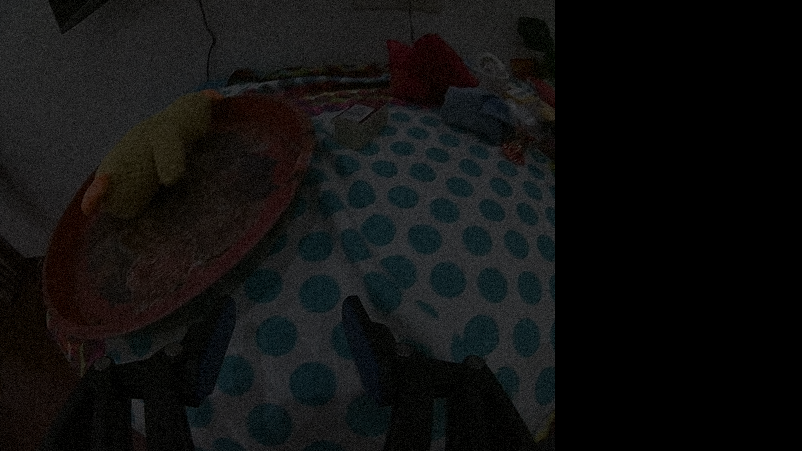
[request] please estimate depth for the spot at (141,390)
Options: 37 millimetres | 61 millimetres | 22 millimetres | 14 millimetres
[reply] 61 millimetres
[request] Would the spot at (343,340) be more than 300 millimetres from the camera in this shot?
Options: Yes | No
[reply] No
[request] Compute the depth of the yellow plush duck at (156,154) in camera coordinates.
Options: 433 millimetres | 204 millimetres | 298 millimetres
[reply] 204 millimetres
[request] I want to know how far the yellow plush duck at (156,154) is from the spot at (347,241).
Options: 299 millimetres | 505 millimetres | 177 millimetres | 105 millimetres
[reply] 177 millimetres
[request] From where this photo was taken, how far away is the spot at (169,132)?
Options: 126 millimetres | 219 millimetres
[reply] 219 millimetres
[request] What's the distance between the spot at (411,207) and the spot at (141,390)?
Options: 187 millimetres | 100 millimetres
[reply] 187 millimetres
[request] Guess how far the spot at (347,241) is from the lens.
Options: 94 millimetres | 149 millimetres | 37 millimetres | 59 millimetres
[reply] 149 millimetres
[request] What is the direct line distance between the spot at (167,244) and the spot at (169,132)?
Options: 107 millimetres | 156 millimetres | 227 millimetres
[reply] 107 millimetres
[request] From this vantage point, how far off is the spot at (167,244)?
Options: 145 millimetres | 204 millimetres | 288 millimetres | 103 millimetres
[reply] 204 millimetres
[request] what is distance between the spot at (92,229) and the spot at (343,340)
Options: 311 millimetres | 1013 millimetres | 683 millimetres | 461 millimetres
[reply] 311 millimetres
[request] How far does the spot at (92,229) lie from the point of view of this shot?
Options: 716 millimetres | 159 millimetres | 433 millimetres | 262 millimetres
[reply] 262 millimetres
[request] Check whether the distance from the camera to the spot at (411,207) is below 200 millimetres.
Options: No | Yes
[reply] Yes
